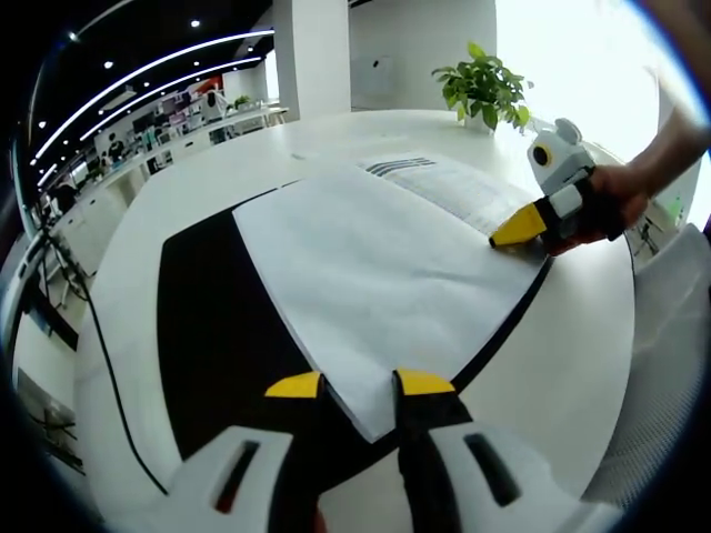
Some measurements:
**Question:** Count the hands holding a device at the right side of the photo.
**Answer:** There is one hand holding a device.

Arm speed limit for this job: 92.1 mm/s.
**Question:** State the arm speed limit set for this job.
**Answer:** 92.1 mm/s

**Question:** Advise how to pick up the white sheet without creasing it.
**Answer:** Pinch one edge gently and lift slowly.

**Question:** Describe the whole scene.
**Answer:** A wide-angle view shows a white table with a black mat, a large white sheet and a printed item on it, with the gripper's jaws at the bottom. A hand on the right holds a gray device with a yellow tip, and a leafy plant stands at the far side of the table. Behind it is an office with long desks and bright strip lights on a dark ceiling.

**Question:** Estimate depth: the potted plant at pixel <483, 83>. (Unit: cm)
**Answer:** 53.4

